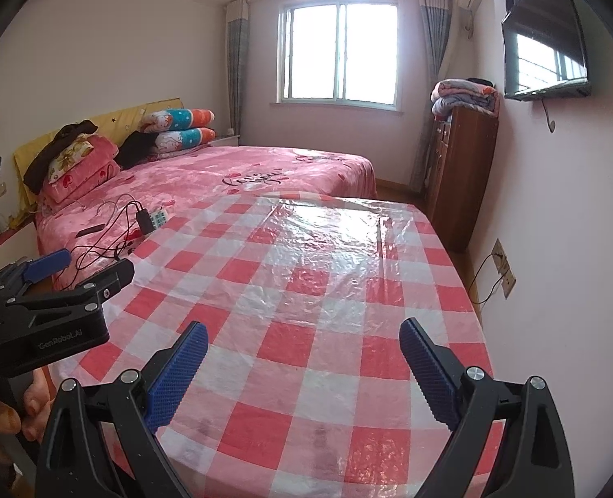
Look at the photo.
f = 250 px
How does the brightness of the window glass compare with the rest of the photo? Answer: The window glass is overexposed and looks almost pure white, much brighter than the rest.
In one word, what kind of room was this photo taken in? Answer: Bedroom
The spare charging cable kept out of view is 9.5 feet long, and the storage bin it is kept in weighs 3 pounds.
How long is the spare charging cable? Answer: 9.5 feet
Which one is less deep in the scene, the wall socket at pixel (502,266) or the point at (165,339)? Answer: I'd say the point at (165,339).
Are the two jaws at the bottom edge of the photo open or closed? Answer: The jaws are open, with a wide gap between them.
